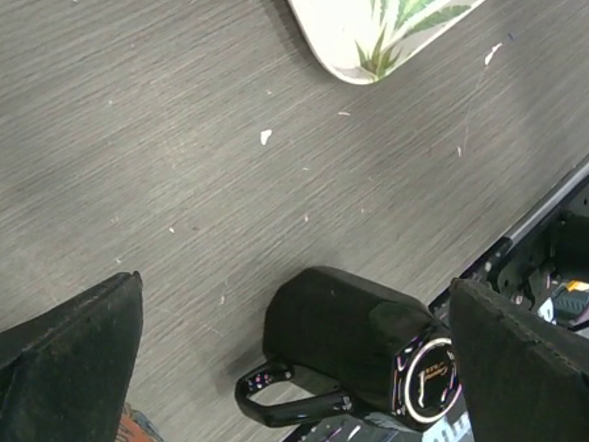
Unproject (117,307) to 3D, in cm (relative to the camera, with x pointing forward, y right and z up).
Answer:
(12.9, -4.0, -1.9)

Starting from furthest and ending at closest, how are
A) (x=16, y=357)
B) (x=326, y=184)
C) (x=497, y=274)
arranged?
(x=497, y=274), (x=326, y=184), (x=16, y=357)

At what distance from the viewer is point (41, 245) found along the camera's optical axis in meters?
0.290

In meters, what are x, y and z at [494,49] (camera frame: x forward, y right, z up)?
(0.470, 0.168, 0.144)

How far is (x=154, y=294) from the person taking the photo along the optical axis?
1.076 feet

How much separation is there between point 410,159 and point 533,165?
159 mm

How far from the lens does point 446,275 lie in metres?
0.470

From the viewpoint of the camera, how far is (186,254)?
0.336 metres

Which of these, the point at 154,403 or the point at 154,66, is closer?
the point at 154,66

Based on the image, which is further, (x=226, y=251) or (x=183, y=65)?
(x=226, y=251)

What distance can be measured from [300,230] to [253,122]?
79mm

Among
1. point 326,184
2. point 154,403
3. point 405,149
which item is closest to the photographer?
point 154,403

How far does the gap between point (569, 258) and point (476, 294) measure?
44.4 cm

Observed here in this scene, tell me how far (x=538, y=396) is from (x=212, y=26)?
0.287 m

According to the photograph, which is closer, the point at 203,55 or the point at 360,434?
the point at 203,55

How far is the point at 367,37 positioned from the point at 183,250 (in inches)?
7.54

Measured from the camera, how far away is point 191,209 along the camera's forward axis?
0.334 meters

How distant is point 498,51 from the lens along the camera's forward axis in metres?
0.473

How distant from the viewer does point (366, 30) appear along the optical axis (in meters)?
0.386

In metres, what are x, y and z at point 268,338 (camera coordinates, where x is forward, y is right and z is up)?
(0.367, -0.016, -0.076)

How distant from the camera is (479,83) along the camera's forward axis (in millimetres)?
464

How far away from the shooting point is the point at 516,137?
0.501 metres

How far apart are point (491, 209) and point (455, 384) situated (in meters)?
0.219
